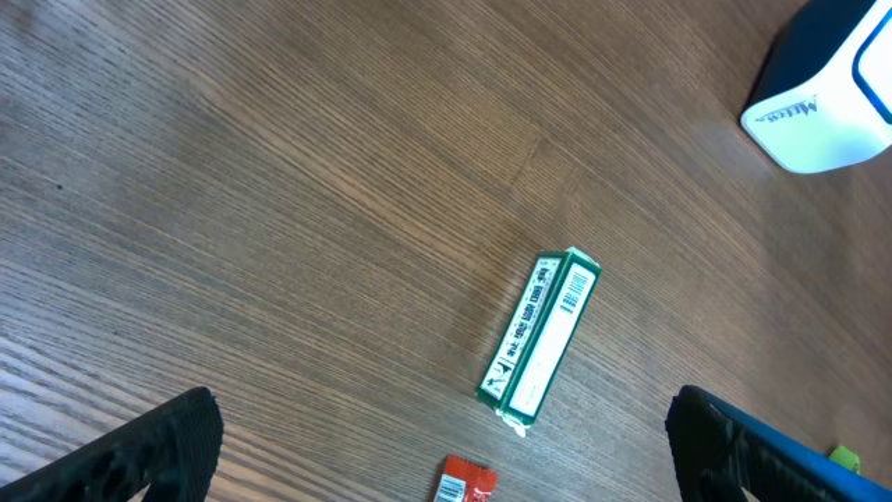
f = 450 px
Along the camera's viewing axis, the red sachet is 25.8 centimetres out.
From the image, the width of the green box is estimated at 3.5 centimetres.
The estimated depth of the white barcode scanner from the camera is 30.8 centimetres.
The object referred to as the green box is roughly 9.8 centimetres long.
